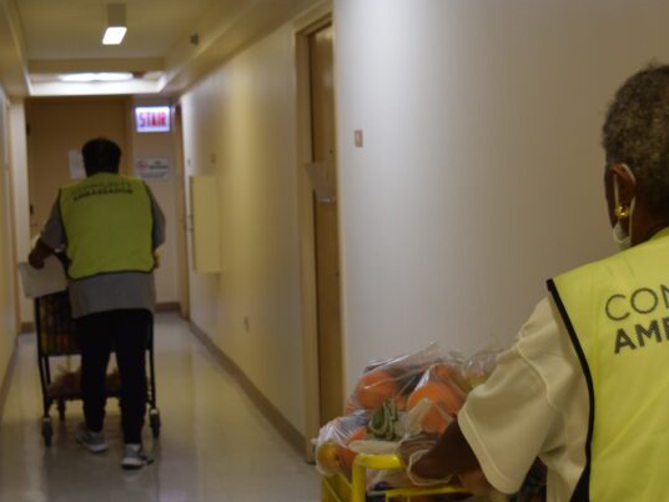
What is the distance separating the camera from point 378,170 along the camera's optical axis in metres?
5.42

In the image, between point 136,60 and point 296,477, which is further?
point 136,60

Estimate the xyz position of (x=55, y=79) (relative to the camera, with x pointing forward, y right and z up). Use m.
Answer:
(13.20, -2.89, 1.78)

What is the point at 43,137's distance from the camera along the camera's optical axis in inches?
577

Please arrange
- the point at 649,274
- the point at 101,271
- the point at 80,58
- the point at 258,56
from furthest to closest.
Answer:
the point at 80,58
the point at 258,56
the point at 101,271
the point at 649,274

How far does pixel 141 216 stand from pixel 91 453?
1.41m

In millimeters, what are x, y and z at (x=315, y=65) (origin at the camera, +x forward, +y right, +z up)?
(6885, -104, 1008)

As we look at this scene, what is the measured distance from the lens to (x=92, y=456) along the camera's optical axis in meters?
7.11

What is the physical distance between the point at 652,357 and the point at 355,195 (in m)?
4.25

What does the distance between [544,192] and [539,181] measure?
0.16 ft

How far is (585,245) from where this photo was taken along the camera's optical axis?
3.18 metres

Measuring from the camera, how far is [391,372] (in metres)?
2.47

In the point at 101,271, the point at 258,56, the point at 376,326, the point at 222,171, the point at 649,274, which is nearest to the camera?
the point at 649,274

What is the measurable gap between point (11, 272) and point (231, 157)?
2303mm

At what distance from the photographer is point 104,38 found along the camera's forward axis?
31.6 feet

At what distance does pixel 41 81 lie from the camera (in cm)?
1327

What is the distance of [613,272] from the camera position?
170 cm

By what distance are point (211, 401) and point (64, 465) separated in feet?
6.22

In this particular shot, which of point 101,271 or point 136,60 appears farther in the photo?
point 136,60

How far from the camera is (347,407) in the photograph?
2554 mm

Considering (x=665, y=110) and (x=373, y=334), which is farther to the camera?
(x=373, y=334)

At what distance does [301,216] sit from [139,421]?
1.43 metres

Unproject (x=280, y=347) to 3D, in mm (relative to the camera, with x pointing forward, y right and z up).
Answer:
(7703, -332, -592)
